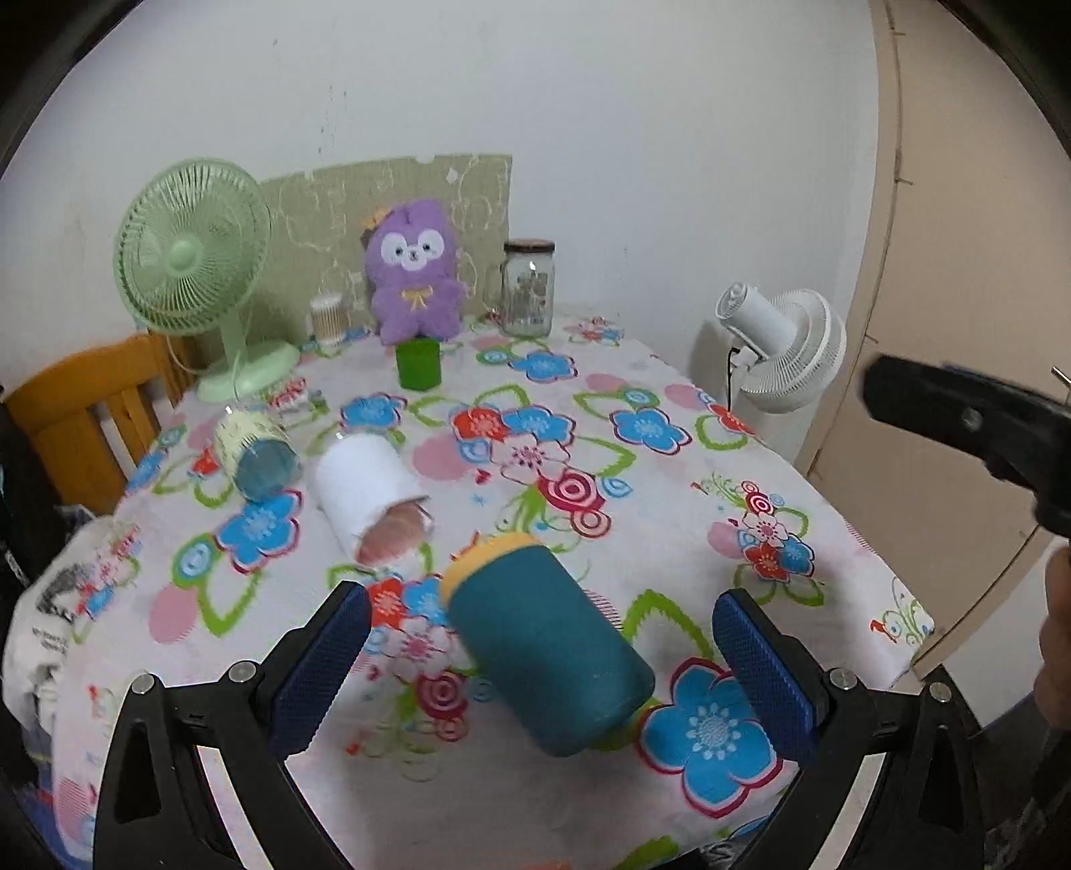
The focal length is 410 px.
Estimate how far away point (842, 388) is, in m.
1.028
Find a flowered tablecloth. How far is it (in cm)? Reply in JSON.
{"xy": [642, 468], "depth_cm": 35.3}
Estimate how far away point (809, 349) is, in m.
0.632
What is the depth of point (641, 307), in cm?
78.2
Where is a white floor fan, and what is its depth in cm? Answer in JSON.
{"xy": [783, 349], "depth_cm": 69.0}
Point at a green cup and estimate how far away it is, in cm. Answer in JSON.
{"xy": [419, 361], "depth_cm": 42.6}
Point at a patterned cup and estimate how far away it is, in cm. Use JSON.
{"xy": [257, 452], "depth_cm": 27.0}
